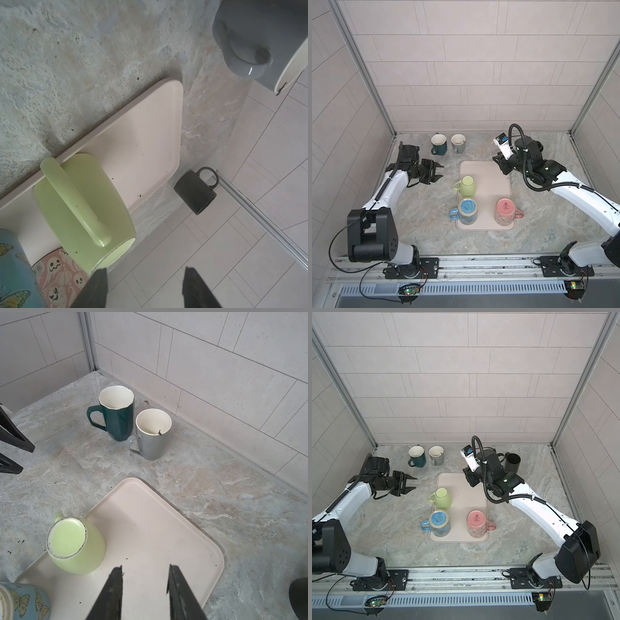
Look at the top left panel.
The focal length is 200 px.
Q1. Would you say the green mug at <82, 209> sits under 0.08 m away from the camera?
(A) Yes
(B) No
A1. (B)

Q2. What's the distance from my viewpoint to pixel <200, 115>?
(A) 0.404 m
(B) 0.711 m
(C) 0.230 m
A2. (A)

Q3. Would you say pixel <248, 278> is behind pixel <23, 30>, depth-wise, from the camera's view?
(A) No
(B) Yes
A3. (B)

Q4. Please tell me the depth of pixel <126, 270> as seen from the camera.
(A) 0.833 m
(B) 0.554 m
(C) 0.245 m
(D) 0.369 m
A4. (A)

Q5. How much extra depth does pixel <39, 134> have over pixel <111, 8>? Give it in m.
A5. 0.024 m

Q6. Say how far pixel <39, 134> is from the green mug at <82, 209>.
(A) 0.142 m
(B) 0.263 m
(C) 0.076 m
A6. (C)

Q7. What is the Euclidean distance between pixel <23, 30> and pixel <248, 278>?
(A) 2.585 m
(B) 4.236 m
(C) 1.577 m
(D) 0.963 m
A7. (D)

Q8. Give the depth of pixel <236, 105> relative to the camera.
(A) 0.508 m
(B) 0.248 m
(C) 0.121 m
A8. (A)

